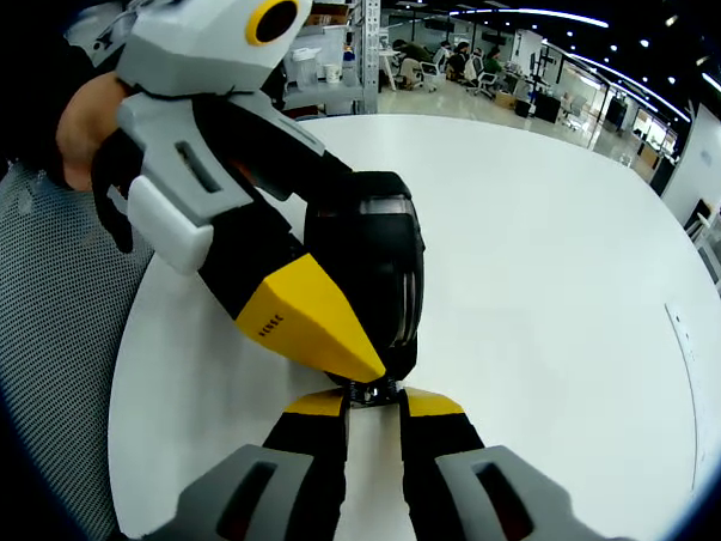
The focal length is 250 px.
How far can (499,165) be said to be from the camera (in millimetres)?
281

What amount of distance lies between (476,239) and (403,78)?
4.287 m

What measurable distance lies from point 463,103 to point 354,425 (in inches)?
160.67

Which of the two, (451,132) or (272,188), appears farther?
(451,132)

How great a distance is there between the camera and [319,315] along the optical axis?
0.068 meters

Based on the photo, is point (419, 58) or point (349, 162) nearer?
point (349, 162)

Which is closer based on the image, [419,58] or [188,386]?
[188,386]

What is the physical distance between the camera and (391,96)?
2979mm

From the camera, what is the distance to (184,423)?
0.106m

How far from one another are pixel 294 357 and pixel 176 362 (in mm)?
125

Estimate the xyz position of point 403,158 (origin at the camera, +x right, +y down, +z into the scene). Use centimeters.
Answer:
(5.1, -13.4, 27.9)

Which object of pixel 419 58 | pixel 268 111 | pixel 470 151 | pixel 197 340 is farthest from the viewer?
pixel 419 58

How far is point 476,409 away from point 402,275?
9.6 cm

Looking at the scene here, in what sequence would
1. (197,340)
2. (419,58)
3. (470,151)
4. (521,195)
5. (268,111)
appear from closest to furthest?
(268,111)
(197,340)
(521,195)
(470,151)
(419,58)

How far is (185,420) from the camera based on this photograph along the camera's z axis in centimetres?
10.8

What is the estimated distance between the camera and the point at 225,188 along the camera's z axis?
6.4 cm

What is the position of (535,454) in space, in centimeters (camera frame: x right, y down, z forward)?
(10.0, 10.6, 9.1)

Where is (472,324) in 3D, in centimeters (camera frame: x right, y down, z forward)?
(7.1, 3.5, 14.8)

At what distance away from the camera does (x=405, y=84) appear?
10.487ft

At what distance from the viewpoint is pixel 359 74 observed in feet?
2.806

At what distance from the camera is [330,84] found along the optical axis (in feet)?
2.561

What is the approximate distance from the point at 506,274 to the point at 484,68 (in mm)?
5078

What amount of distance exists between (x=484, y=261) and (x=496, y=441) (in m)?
0.129
